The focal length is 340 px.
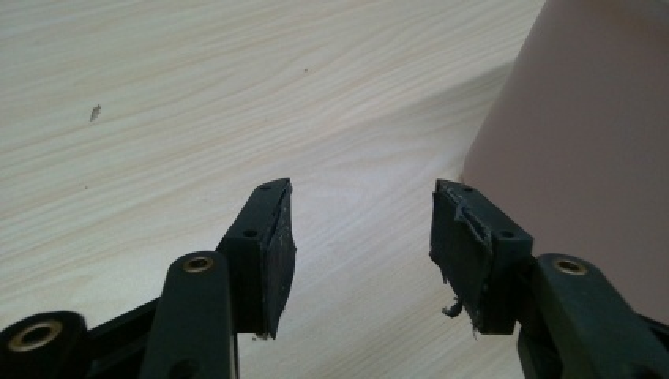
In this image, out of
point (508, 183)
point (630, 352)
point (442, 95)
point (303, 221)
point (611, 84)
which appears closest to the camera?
point (630, 352)

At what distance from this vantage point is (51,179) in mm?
206

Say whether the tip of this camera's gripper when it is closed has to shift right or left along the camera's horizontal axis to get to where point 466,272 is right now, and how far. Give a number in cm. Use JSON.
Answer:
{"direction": "right", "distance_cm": 2.2}

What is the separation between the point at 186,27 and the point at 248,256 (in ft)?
0.972

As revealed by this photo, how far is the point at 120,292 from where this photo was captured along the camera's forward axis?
170mm

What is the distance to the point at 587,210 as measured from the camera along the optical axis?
14.0 centimetres

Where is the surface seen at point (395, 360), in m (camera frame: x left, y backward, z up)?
(-0.028, -0.157, -0.079)

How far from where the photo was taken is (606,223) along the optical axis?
13.5cm

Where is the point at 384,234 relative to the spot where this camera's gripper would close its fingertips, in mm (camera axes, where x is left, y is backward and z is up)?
(-18, -79, -18)

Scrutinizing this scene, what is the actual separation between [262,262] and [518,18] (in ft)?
1.196

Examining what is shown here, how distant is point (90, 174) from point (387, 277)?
18.8 centimetres

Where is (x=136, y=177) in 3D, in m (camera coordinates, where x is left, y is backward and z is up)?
(0.121, -0.209, 0.007)

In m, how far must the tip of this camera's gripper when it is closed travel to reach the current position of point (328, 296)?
0.076

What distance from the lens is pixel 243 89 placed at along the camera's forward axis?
0.256 meters

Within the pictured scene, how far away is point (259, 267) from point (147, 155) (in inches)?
7.17

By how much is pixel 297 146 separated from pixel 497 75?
177 mm

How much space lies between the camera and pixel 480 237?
0.078m

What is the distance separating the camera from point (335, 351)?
15.8cm

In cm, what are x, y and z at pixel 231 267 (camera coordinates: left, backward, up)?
(2.3, -7.4, -1.7)

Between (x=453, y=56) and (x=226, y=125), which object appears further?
(x=453, y=56)

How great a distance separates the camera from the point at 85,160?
8.45 inches

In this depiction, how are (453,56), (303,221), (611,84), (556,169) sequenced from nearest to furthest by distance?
(611,84) < (556,169) < (303,221) < (453,56)

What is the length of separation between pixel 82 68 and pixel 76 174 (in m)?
0.108

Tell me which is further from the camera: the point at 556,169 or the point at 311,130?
the point at 311,130

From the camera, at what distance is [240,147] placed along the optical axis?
0.225 meters

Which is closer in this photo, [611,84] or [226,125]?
[611,84]

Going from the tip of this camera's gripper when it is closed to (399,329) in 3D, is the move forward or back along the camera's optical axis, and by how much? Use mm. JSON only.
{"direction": "forward", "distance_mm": 51}
